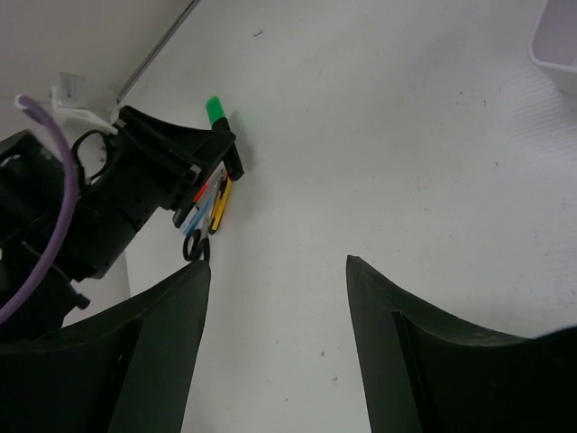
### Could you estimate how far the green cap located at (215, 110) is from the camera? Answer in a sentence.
Relative to the camera, the green cap located at (215, 110) sits at a depth of 46.2 centimeters.

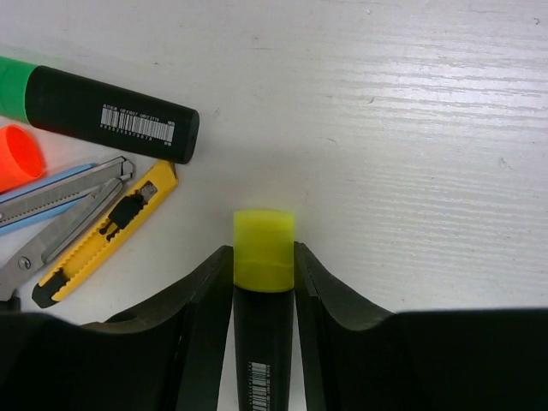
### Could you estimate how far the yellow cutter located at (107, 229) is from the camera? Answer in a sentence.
Relative to the camera, the yellow cutter located at (107, 229) sits at a depth of 16.0 centimeters.

